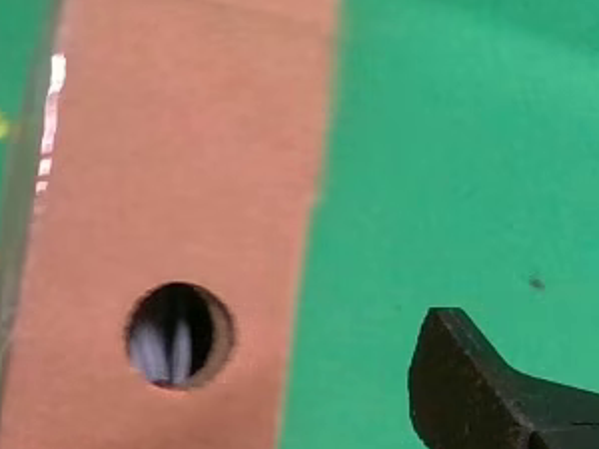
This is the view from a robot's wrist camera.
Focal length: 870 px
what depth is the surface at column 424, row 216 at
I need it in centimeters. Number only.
42.9
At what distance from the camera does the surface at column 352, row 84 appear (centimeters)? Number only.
42.9
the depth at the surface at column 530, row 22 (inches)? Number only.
18.0
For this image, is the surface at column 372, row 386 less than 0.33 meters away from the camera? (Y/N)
N
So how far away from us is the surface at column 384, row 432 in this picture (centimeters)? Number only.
41.2
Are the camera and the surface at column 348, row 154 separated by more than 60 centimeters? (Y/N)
N
